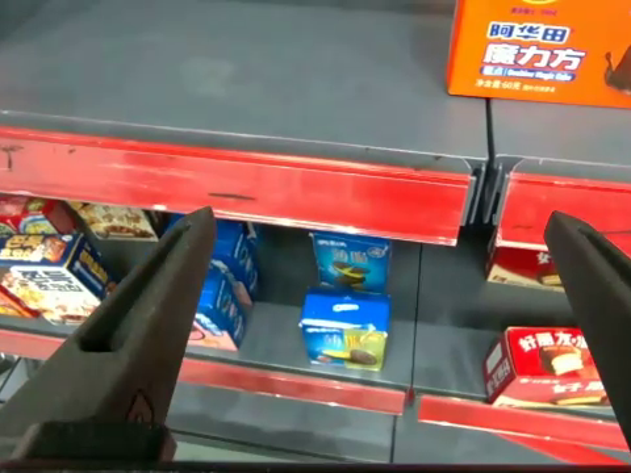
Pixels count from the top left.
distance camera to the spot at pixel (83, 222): 67.9 centimeters.
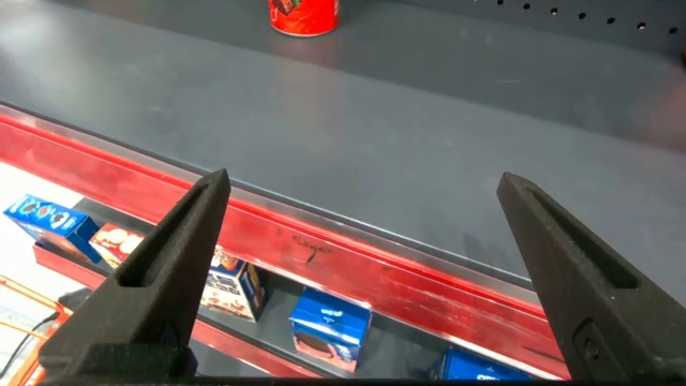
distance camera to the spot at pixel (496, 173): 20.7 centimeters.
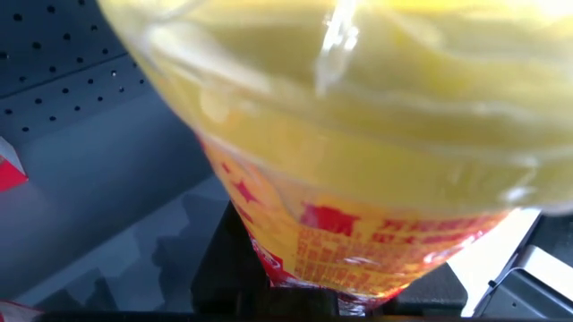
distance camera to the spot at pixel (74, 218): 25.5 centimeters.
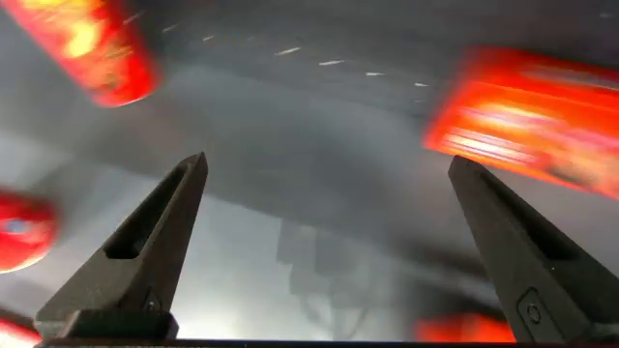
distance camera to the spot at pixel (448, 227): 30.8 centimeters.
